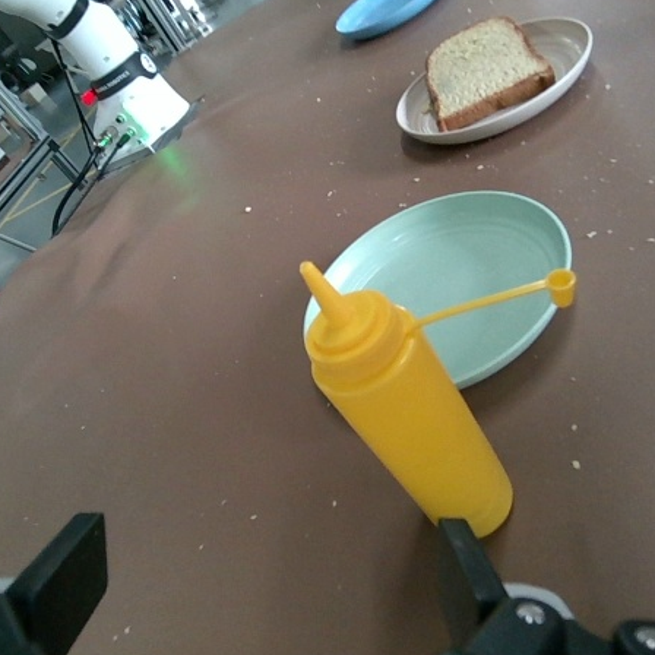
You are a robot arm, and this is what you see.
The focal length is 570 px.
what's the x/y/z offset of the yellow plastic squeeze bottle from the fingertips in cm? camera axes: x right, y down, z forward
(3.5, -4.2, 4.8)
